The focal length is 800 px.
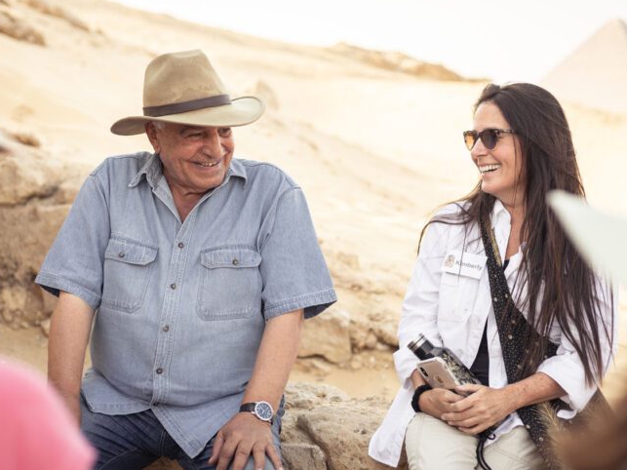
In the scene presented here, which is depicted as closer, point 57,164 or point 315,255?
point 315,255

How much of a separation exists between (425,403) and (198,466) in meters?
0.89

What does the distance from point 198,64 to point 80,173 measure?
2806mm

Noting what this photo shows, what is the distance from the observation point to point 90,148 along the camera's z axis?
10038 millimetres

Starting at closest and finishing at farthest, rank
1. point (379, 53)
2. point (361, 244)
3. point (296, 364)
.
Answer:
point (296, 364)
point (361, 244)
point (379, 53)

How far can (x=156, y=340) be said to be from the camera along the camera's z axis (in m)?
3.09

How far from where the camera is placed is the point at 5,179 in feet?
17.9

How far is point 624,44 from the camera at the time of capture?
34.8 meters

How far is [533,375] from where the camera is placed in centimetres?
293

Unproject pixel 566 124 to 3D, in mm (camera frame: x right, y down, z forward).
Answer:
(1055, -462, 3330)

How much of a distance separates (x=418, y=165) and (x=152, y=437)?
19260 millimetres

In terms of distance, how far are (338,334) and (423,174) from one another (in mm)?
14747

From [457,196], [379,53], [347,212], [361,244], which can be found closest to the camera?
[361,244]

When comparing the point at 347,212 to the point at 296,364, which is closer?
the point at 296,364

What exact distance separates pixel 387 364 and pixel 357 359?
25 cm

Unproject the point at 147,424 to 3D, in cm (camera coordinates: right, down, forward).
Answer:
(-64, 74, 309)

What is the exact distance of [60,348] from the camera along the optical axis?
305 cm

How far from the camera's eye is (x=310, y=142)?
16.7 metres

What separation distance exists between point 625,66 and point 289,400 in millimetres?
34066

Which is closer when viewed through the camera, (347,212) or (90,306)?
(90,306)

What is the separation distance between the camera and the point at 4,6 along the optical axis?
16.0m

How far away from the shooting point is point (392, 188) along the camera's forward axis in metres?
16.3

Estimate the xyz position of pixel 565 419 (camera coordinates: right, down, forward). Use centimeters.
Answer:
(93, 69, 296)
